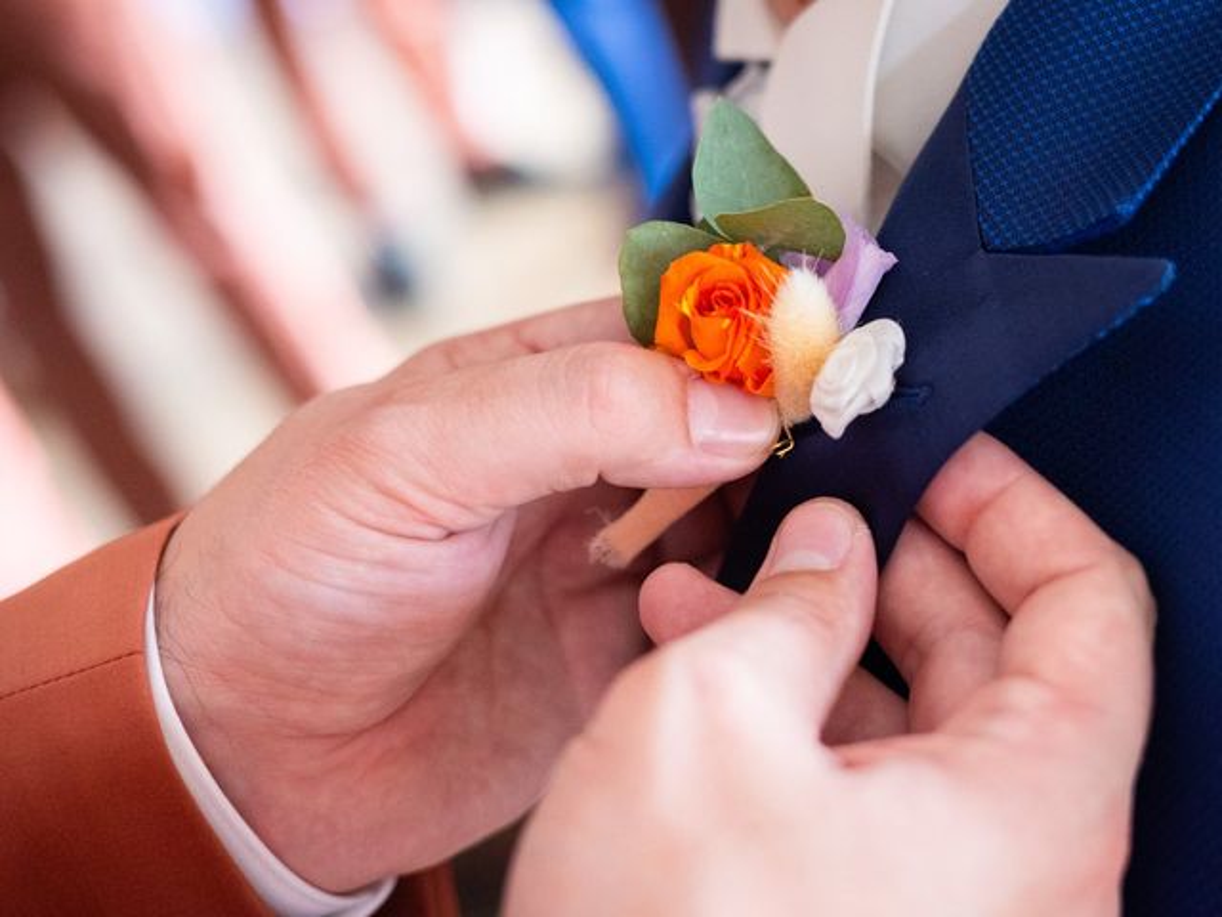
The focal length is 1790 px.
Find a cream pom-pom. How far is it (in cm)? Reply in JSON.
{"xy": [800, 341], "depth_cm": 28.0}
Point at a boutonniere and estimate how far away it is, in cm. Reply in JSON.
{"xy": [755, 300], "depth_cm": 27.7}
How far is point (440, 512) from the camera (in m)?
0.312
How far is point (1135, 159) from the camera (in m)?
0.278
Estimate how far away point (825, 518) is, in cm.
28.4
